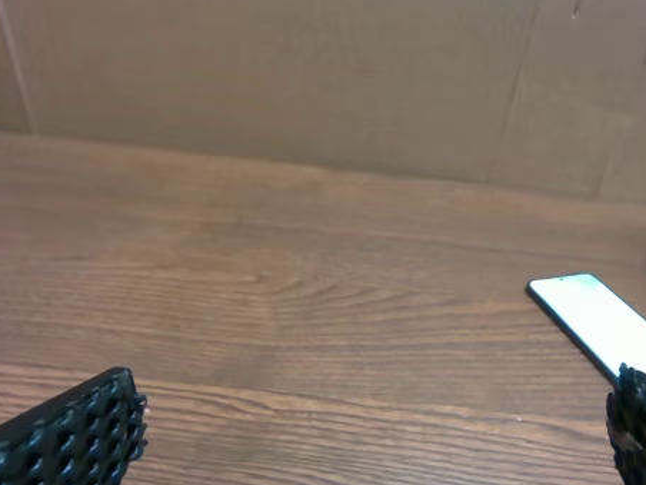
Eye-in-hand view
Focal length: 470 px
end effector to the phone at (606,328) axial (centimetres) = 23.5
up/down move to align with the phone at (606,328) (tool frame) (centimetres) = 16.6 down
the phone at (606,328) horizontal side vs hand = right
